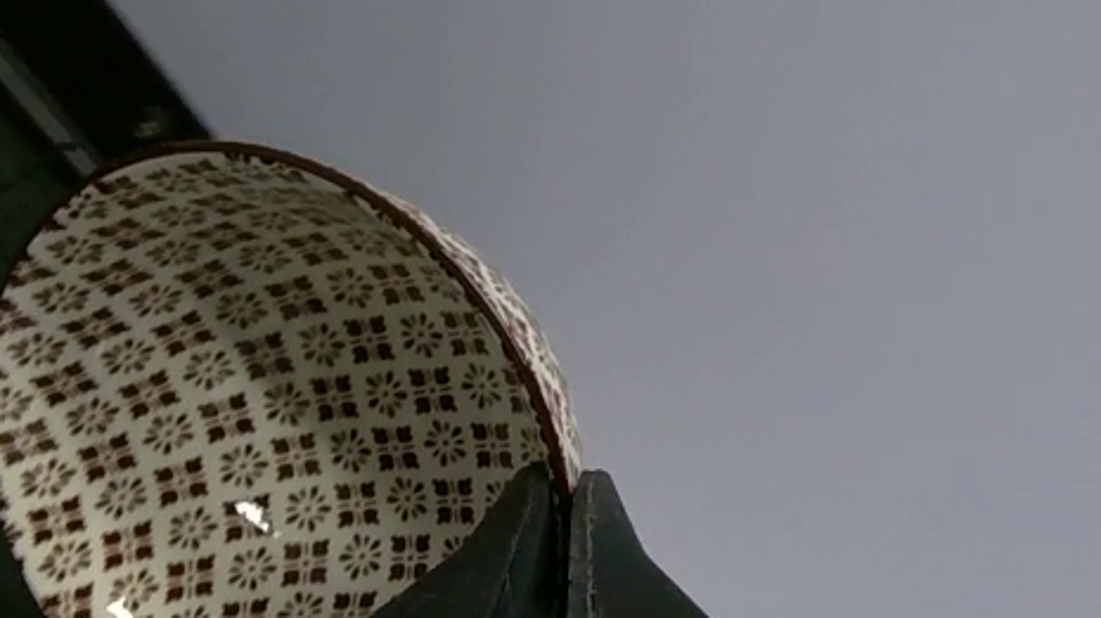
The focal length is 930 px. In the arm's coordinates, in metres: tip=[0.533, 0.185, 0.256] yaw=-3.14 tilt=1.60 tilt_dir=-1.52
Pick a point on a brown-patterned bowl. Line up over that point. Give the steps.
Brown-patterned bowl: pixel (264, 389)
Spot straight below the gripper: (235, 616)
Error right in the image ≈ -0.020 m (measured in the arm's xy plane; from this camera angle, the point appears right of the landing spot)
Error up in the image ≈ 0.035 m
Image right, in the arm's axes = (cos(yaw), sin(yaw)) = (cos(-3.14), sin(-3.14)) = (-1.000, -0.002)
Image up, in the arm's axes = (-sin(yaw), cos(yaw)) = (0.002, -1.000)
Move = error right · image right + error up · image up = -0.020 · (-1.000, -0.002) + 0.035 · (0.002, -1.000) = (0.020, -0.035) m
Goal = tip + move = (0.533, 0.185) + (0.020, -0.035) = (0.553, 0.150) m
Distance to move = √(0.020² + (-0.035)²) = 0.040 m
Lined up before moving (within 0.02 m)? 0.040 ≥ 0.02, so no
